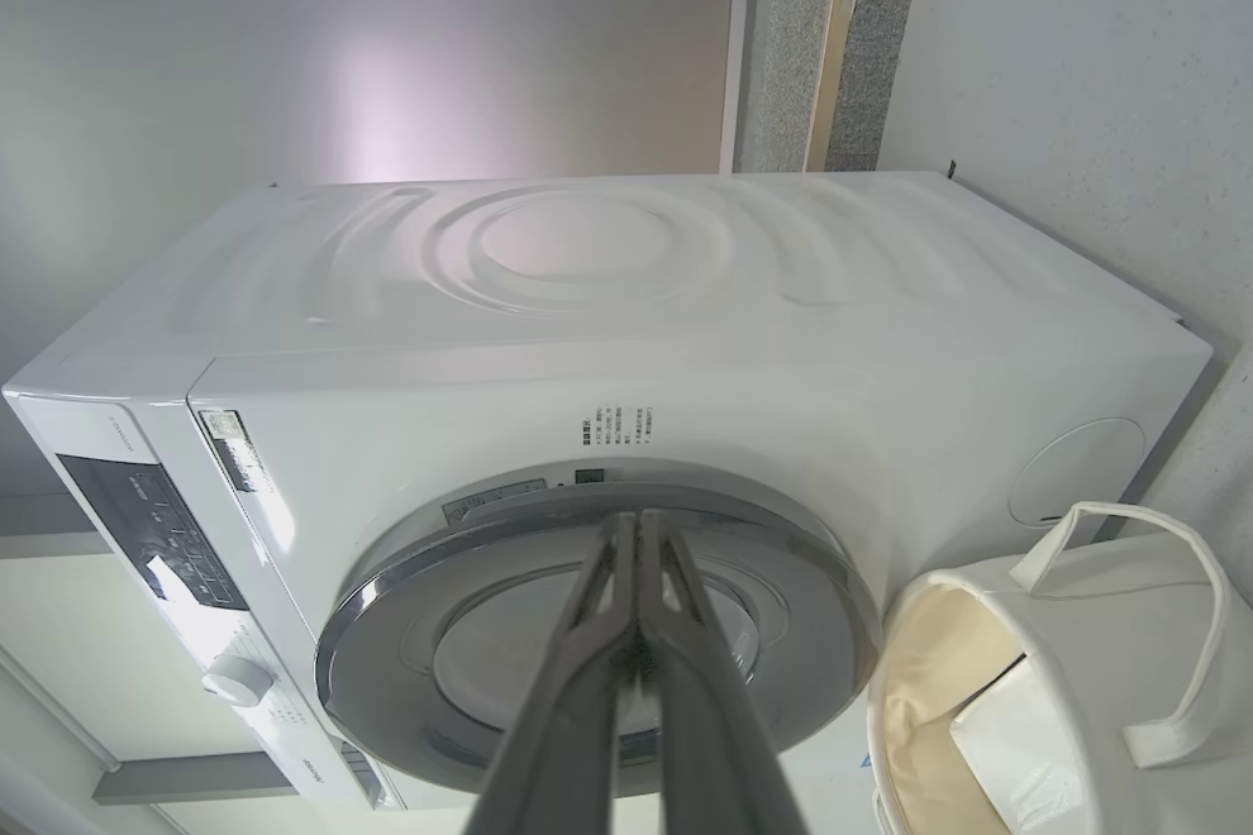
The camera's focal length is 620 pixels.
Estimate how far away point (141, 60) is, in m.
1.012
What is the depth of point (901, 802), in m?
0.586
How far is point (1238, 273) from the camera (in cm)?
43.5
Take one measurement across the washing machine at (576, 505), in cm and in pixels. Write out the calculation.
Physical size ≈ 81.6 cm
Endpoints: (89, 513), (1117, 498)
Size in pixels = √((1117 - 89)² + (513 - 498)²) = 1028 px
